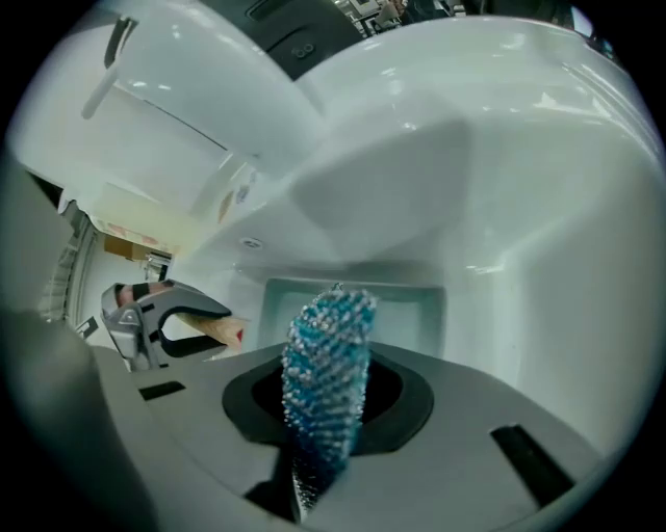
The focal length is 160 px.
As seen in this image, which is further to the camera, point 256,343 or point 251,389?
point 256,343

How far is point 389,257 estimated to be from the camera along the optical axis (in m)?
0.152

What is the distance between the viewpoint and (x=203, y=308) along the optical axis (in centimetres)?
15.1

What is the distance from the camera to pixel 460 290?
13.5 cm

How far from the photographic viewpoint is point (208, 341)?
162 millimetres

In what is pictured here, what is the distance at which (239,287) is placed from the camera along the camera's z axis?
0.741 feet

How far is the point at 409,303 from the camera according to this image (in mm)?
159

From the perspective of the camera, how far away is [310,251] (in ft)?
0.530

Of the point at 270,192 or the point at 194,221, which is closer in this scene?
the point at 270,192

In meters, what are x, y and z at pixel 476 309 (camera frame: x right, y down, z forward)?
(0.143, 0.046, 0.123)

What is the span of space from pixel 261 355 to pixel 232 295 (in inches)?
7.48

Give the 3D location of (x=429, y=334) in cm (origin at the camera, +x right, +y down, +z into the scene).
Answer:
(9.5, 7.0, 13.5)

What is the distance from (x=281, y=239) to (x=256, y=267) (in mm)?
98

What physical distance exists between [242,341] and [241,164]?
0.212 metres

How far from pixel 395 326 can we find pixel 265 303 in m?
0.155

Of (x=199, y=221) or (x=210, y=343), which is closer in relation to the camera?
(x=210, y=343)

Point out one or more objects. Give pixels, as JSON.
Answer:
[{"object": "glittery blue mesh scrubber", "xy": [331, 364]}]

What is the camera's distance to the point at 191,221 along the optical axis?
24.0 cm
